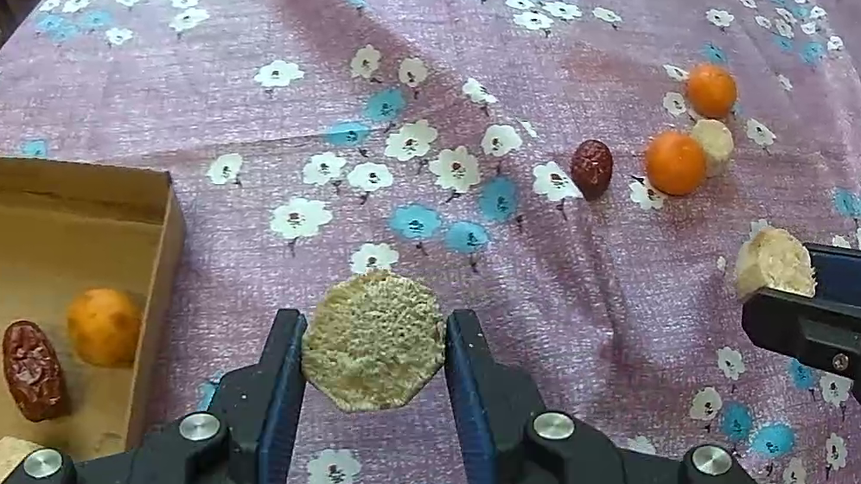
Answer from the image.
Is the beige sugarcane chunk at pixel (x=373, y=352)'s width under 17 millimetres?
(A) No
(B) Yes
A
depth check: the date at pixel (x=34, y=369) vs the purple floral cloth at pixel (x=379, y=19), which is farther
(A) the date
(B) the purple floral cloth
B
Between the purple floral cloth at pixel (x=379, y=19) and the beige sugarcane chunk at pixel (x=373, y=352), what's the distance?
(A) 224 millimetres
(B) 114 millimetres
A
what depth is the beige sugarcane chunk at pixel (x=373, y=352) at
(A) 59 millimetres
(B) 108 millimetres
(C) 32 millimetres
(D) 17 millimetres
B
